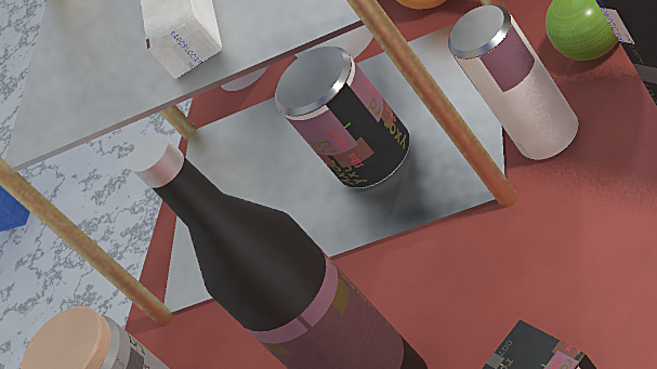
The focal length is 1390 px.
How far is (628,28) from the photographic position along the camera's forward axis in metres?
0.973

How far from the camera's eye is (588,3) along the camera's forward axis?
1113 mm

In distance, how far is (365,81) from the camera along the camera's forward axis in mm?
1152

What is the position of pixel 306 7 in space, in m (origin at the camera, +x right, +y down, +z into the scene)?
(-0.016, -0.130, 1.020)

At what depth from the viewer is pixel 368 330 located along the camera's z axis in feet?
3.197

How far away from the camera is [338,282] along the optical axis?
3.125 feet

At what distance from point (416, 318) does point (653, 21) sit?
29.8cm

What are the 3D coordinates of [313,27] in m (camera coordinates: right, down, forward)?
(-0.011, -0.113, 0.999)

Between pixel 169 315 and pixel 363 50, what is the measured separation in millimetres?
316

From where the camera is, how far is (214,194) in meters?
0.889

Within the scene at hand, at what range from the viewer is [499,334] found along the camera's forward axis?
3.366ft

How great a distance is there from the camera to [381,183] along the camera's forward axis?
3.911 ft

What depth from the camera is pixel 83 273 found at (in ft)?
9.581

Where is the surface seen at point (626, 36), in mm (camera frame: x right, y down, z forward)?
(212, -105, 984)
